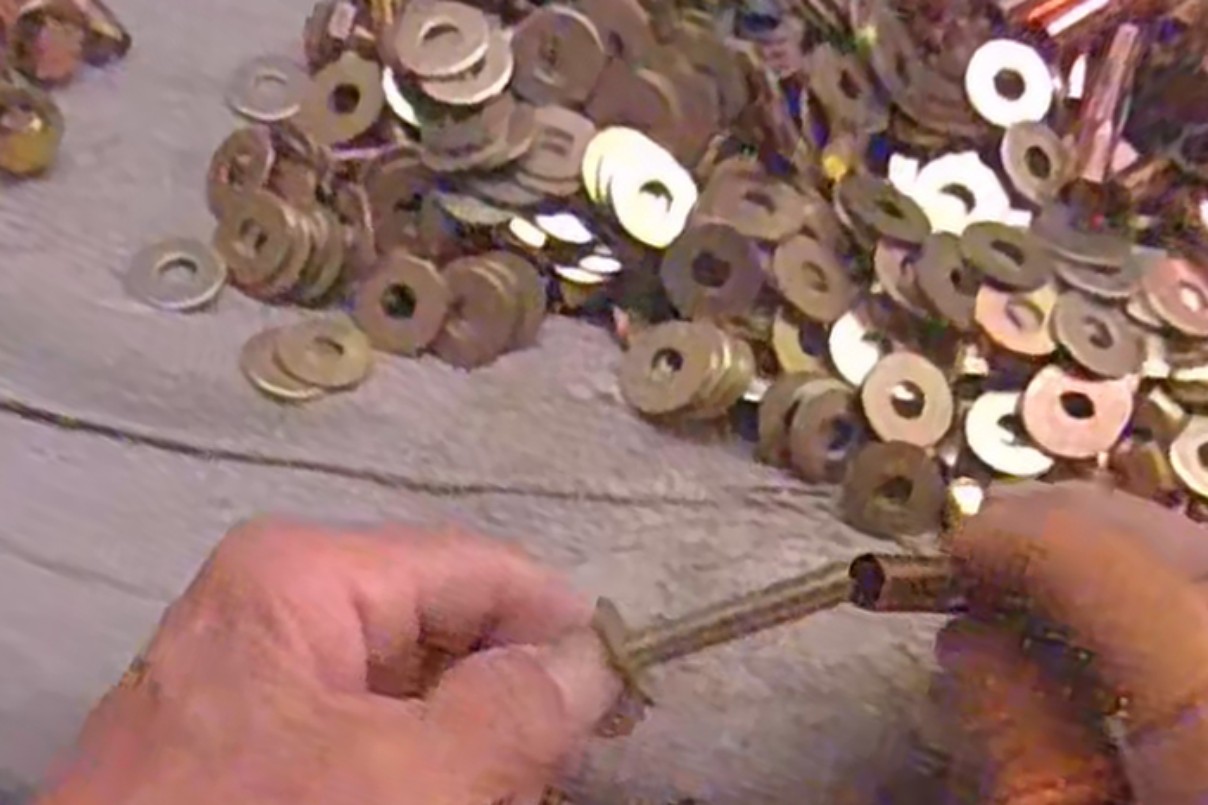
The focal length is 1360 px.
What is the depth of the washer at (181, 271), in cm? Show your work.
Edges: (123, 277), (227, 276)
Physical size ≈ 2.4 cm
Size in the image = √((227 − 123)² + (277 − 276)²) = 104 px
Distance from the camera = focal length × physical size / size in the image = 1360 × 2.4 / 104 = 31.4 cm
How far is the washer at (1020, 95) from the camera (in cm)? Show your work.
Edges: (964, 83), (1055, 83)
Physical size ≈ 2.1 cm
Size in the image = 1055 − 964 = 91 px
Distance from the camera = focal length × physical size / size in the image = 1360 × 2.1 / 91 = 31.4 cm
